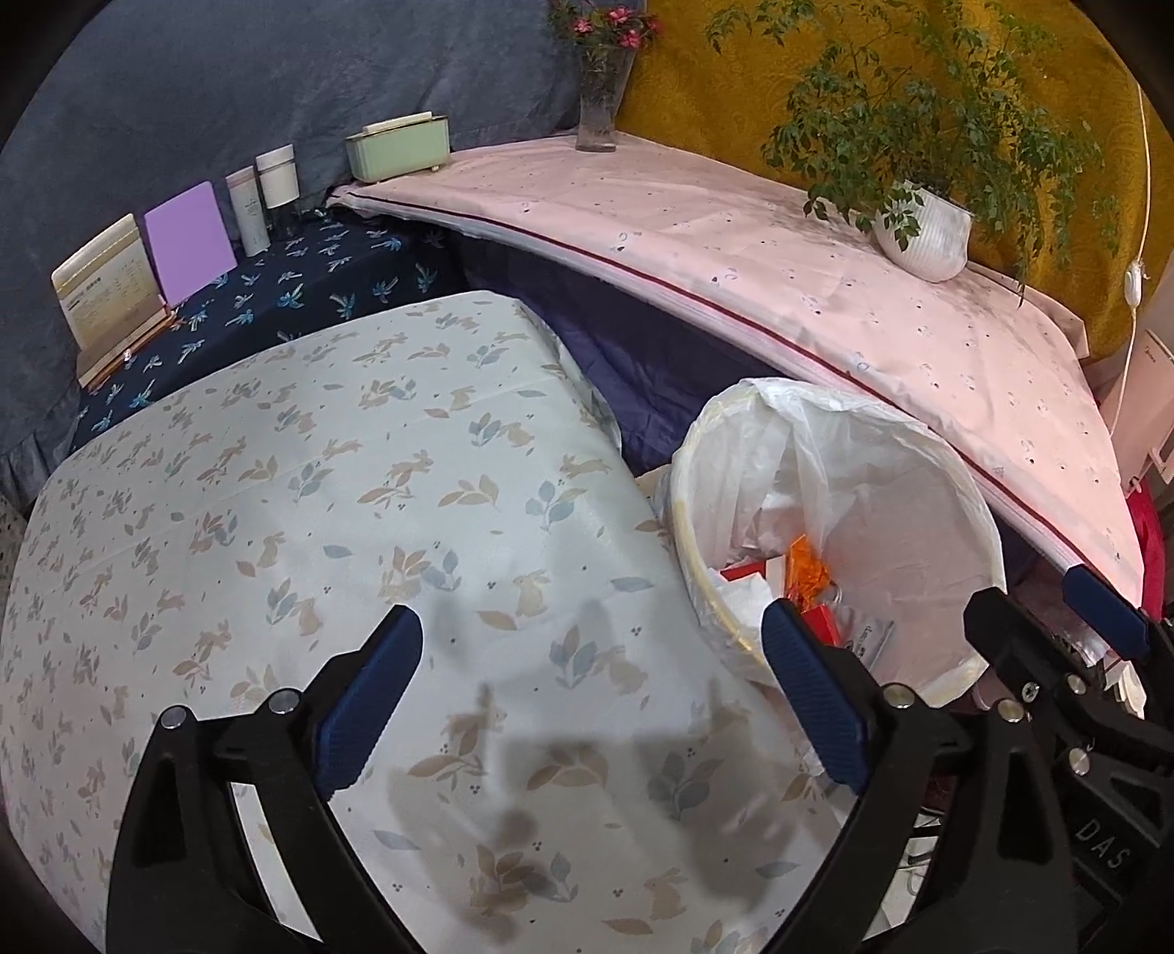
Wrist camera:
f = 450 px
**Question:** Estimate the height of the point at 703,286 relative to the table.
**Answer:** approx. 1 inch

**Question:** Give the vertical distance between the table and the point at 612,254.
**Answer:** approx. 1 inch

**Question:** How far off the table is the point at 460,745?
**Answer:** approx. 0 inches

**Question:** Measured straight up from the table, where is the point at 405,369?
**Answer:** approx. 0 inches

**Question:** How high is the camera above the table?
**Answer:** approx. 8 inches

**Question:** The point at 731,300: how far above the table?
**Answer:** approx. 1 inch

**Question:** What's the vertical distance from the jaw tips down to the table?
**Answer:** approx. 3 inches

